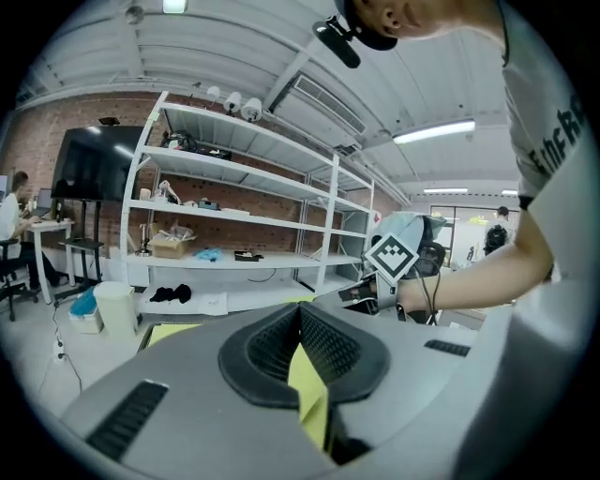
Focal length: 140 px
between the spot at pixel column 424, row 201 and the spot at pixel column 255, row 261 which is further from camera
The spot at pixel column 424, row 201
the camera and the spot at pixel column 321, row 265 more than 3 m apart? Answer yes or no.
No
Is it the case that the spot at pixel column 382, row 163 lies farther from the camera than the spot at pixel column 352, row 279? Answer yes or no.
Yes
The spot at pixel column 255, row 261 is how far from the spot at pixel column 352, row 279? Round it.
Approximately 1.9 m
